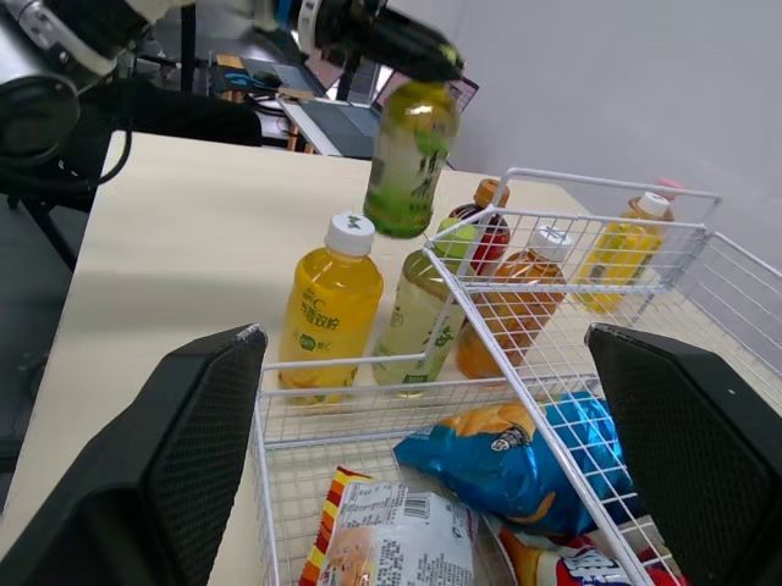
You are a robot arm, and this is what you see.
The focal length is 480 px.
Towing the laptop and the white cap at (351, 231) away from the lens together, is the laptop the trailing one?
no

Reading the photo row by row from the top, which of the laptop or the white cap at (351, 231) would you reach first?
the laptop

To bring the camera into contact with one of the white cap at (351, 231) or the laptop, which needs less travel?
the white cap

